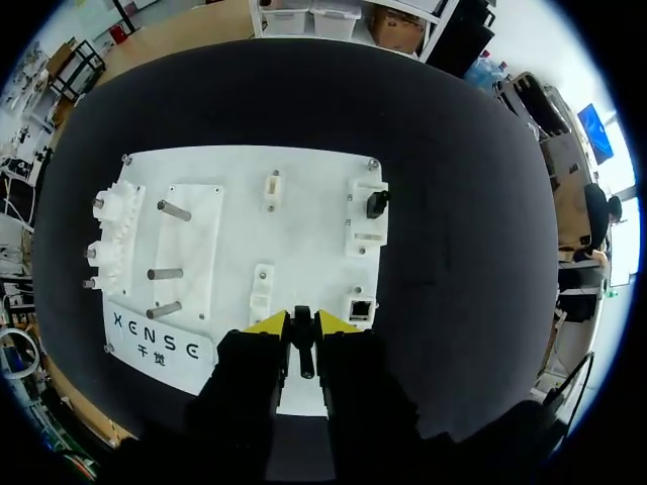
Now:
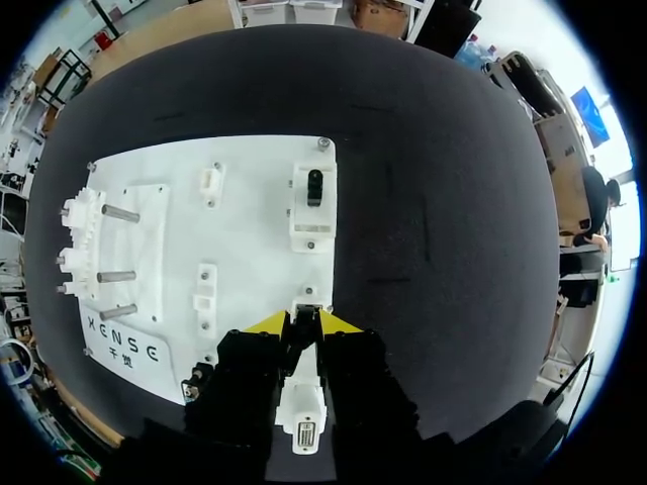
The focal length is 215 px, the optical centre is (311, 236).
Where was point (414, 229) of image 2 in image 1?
[440, 242]
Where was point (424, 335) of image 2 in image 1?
[443, 333]
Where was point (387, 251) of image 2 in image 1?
[419, 259]
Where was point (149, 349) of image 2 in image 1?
[189, 346]
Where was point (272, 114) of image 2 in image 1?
[323, 131]
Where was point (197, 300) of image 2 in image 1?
[253, 298]
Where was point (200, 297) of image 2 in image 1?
[257, 296]
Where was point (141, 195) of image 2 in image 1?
[193, 194]
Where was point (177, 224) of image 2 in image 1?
[233, 225]
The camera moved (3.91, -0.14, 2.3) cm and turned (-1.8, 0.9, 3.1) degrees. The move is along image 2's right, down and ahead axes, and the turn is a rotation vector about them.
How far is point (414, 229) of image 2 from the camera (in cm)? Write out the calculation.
Same point in image 1: (440, 242)
Lens distortion: too large to triangulate
Depth by eye ≈ 16.8 cm
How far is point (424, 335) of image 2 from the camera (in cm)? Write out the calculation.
Same point in image 1: (443, 333)
Lens distortion: too large to triangulate
Depth by eye ≈ 16.0 cm
